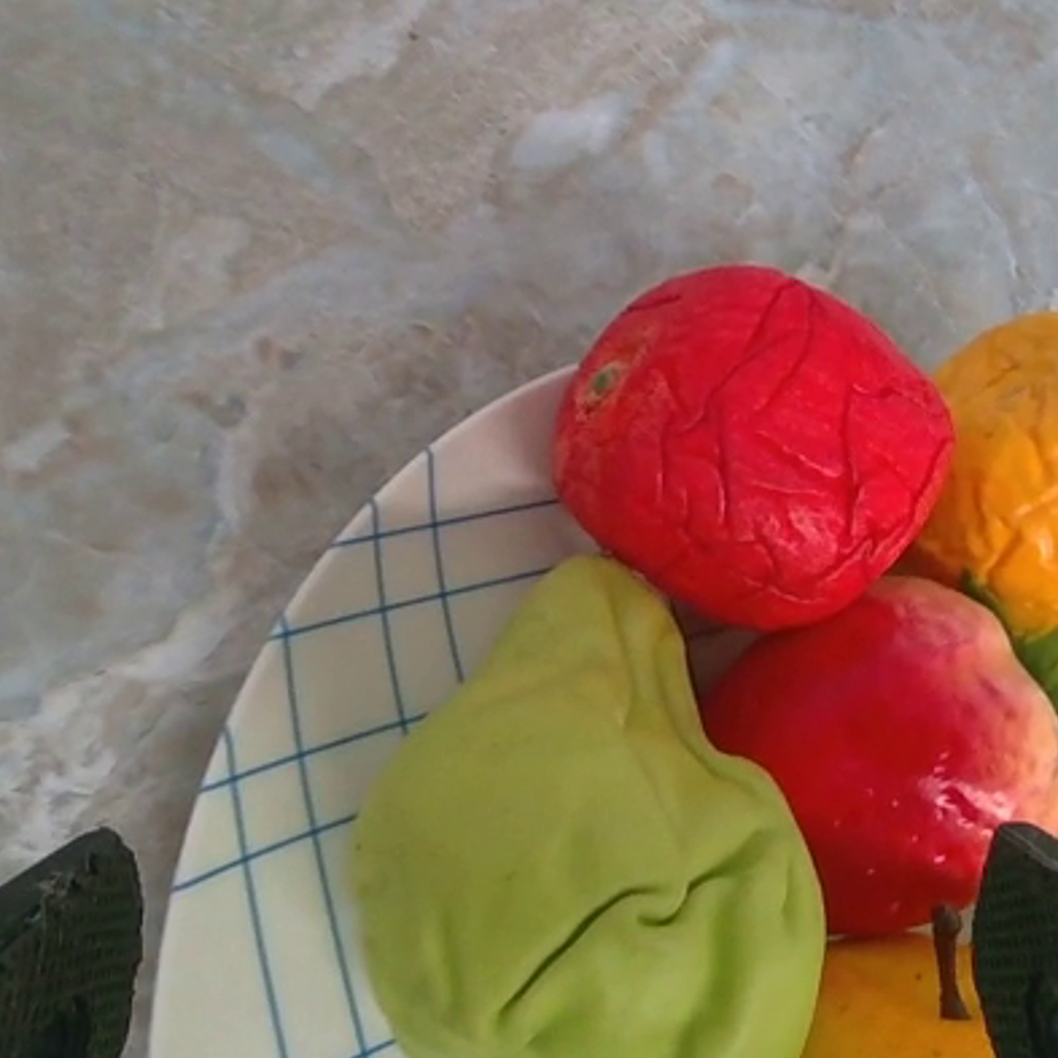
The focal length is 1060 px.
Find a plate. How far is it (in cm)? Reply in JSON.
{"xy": [265, 948], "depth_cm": 15.8}
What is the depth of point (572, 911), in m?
0.12
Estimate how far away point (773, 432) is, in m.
0.16
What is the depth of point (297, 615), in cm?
16.7
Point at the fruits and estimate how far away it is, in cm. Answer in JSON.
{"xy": [755, 442], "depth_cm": 16.1}
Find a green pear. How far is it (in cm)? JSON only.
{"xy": [588, 895], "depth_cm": 12.6}
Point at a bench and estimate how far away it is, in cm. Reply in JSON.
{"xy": [9, 275], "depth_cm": 17.1}
